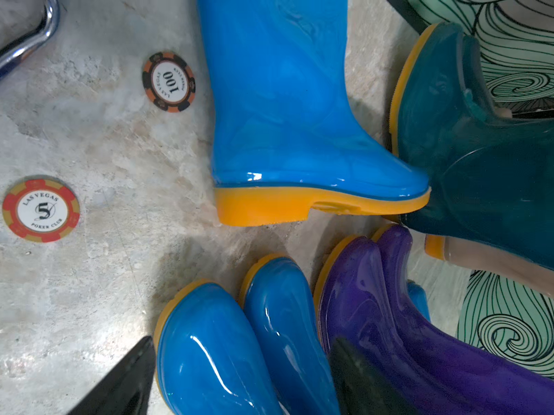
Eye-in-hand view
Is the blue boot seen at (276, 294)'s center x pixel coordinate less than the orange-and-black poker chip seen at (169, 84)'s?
no
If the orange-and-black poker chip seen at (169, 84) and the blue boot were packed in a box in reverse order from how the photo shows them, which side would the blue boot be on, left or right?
left
